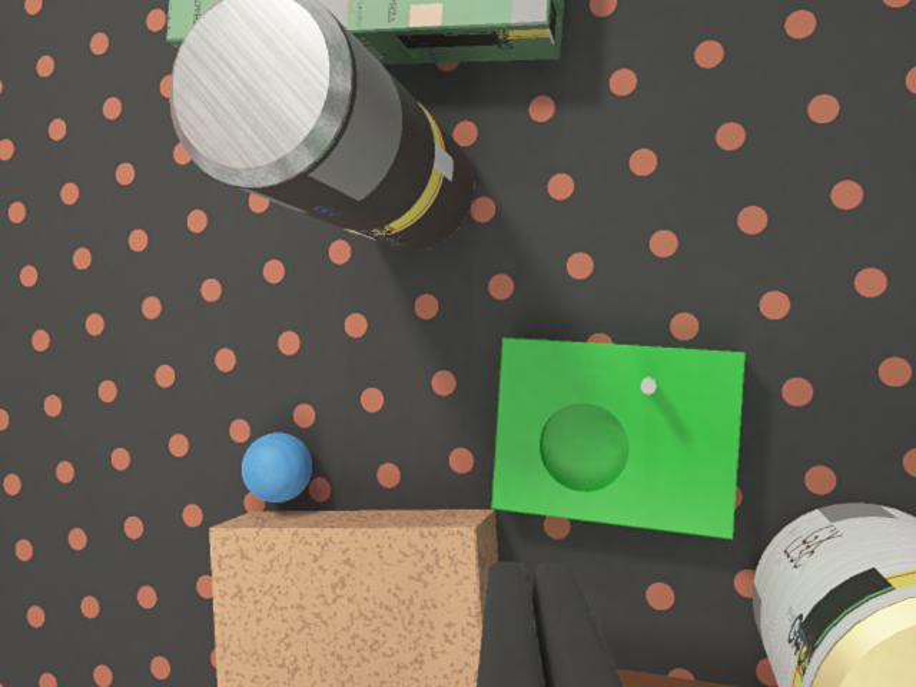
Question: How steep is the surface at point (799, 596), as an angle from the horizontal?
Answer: 90 deg

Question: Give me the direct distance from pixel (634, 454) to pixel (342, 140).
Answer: 156 mm

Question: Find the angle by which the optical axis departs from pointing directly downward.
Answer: 15 deg

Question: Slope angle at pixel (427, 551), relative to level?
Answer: 0 deg

